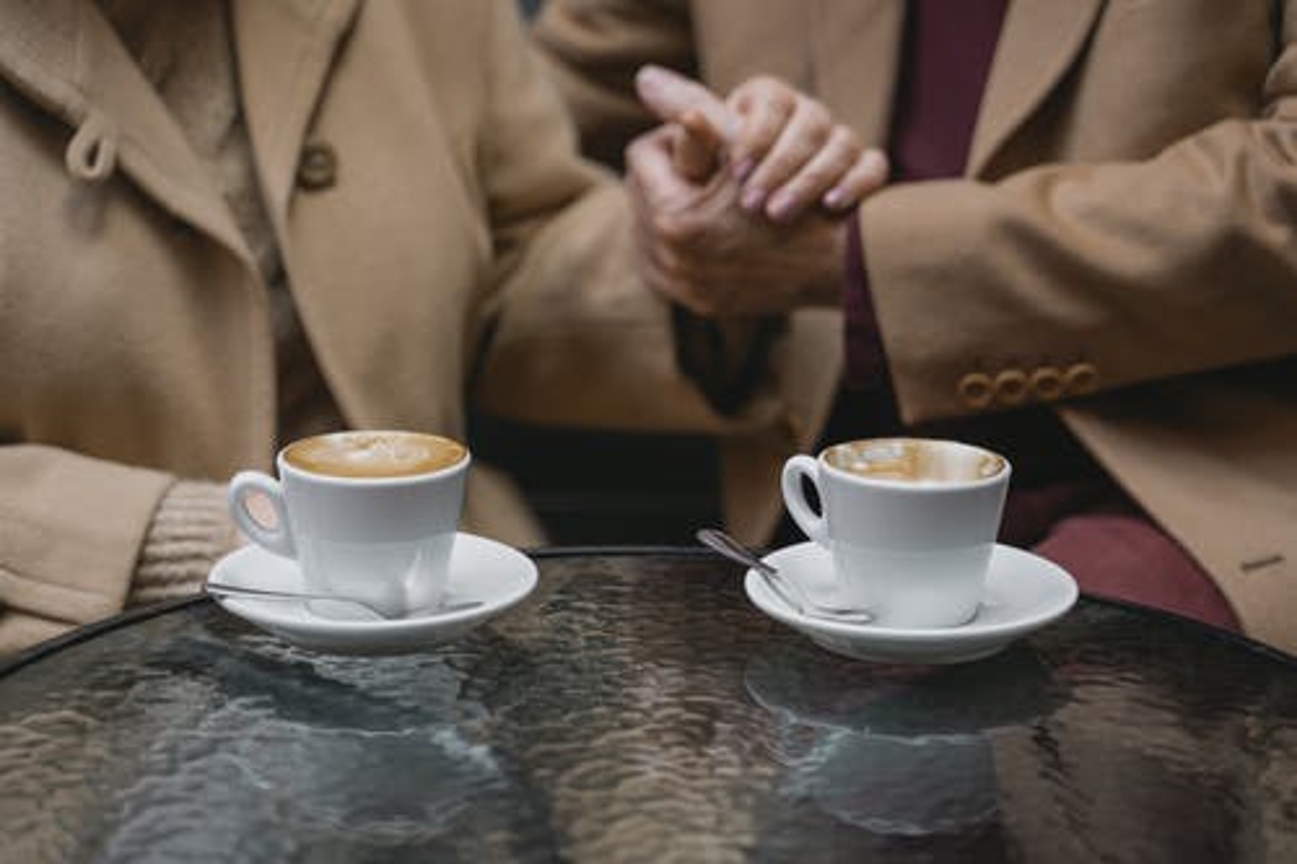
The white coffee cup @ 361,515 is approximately 2.9 inches in width.
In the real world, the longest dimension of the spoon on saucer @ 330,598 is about 4.8 inches.
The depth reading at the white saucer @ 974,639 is 46.7 inches.
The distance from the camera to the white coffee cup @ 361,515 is 47.1 inches.
